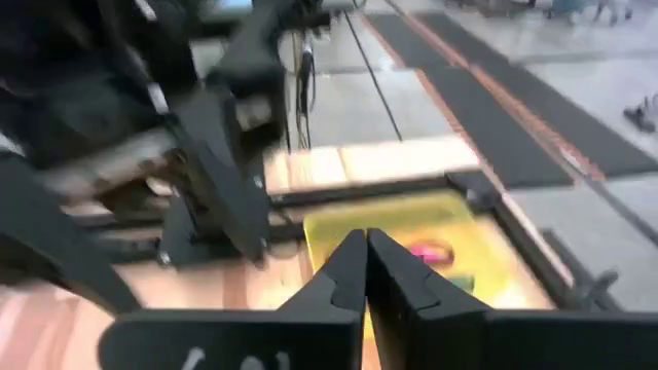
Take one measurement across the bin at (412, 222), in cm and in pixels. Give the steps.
Real size ≈ 26.6 cm
Edge pixels: (305, 214), (522, 259)
Apparent size = √((522 - 305)² + (259 - 214)²) = 222 px
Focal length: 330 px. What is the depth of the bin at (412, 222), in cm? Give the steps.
Depth = focal length · real size / apparent size = 330 · 26.6 / 222 = 39.5 cm
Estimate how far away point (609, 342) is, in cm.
3.4
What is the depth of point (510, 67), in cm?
249.9
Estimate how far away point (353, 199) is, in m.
0.45
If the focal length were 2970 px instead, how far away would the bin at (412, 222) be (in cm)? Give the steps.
Depth = focal length · real size / apparent size = 2970 · 26.6 / 222 = 355.9 cm
